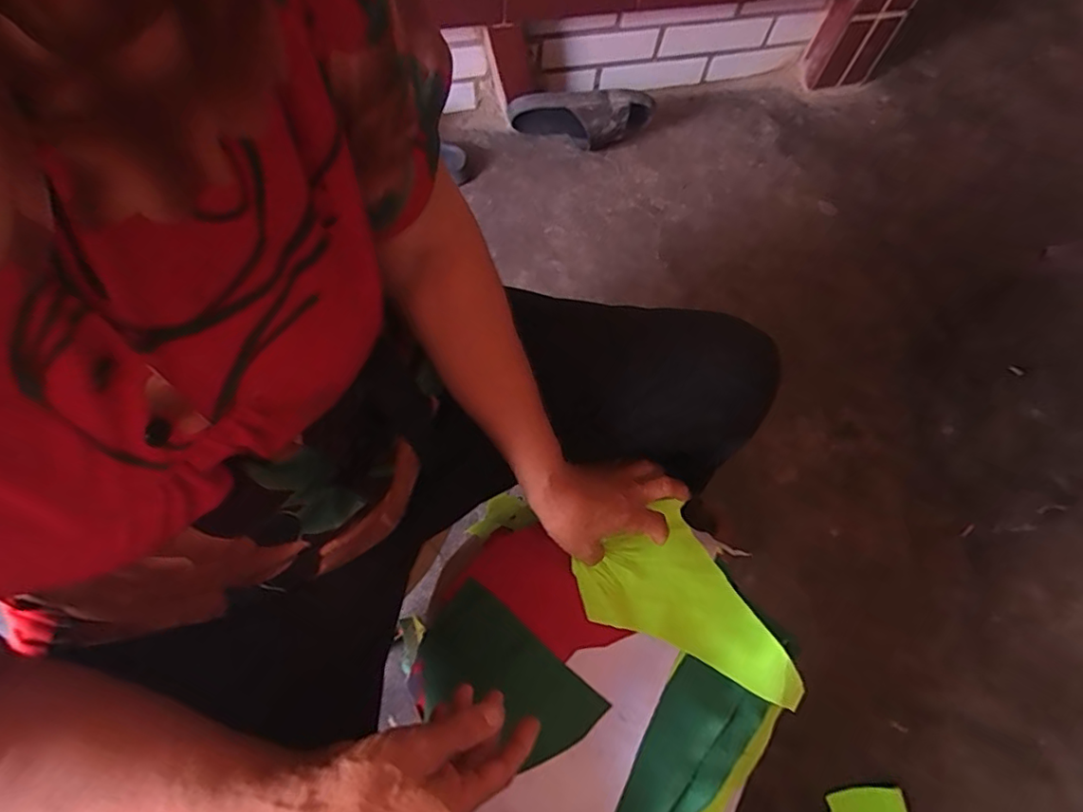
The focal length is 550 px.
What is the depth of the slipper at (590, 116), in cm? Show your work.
Opposite edges: (508, 119), (653, 112)
Real size parallel to the image plane ≈ 27.3 cm
Apparent size = √((653 - 508)² + (119 - 112)²) = 145 px
Distance from the camera = focal length · real size / apparent size = 550 · 27.3 / 145 = 103.6 cm
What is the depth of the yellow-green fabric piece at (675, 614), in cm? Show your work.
Opposite edges: (652, 503), (795, 709)
Real size parallel to the image plane ≈ 23.5 cm
Apparent size = √((795 - 652)² + (709 - 503)²) = 251 px
Distance from the camera = focal length · real size / apparent size = 550 · 23.5 / 251 = 51.5 cm
